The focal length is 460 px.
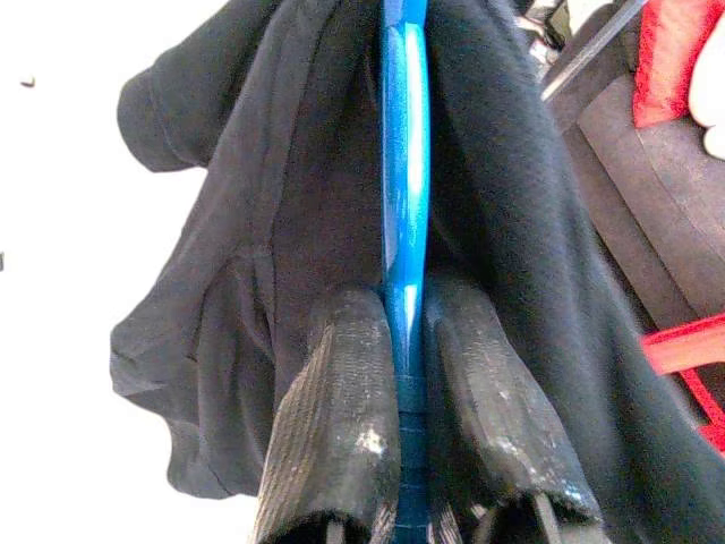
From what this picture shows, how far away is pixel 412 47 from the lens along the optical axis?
8.0 cm

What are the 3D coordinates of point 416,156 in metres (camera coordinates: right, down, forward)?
(0.009, -0.020, 0.079)

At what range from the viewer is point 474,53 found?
88mm

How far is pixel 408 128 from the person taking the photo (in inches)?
3.10

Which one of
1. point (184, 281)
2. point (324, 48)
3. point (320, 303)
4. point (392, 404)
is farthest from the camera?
point (184, 281)

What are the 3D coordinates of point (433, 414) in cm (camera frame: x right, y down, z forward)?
(1.0, 2.1, 6.9)

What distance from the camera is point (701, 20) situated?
961mm

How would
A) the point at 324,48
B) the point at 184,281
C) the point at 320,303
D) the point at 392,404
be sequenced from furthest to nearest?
the point at 184,281 > the point at 324,48 > the point at 320,303 > the point at 392,404

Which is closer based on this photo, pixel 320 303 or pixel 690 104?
pixel 320 303

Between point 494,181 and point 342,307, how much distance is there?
0.038 m

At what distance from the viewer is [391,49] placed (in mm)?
81

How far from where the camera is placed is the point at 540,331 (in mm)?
88

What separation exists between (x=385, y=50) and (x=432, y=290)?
1.73 inches

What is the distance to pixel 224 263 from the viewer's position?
0.191 meters

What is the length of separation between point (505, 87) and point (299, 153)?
65mm

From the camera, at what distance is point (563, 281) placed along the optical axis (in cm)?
8.7

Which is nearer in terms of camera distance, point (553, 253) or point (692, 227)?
point (553, 253)

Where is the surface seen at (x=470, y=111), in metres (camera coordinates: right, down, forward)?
(0.020, -0.031, 0.088)

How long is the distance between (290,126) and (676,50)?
119.4 cm

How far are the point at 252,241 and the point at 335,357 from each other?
11.6 centimetres

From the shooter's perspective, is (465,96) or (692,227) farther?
(692,227)

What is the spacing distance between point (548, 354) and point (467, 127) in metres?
0.047

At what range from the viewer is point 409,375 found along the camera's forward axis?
0.248 feet
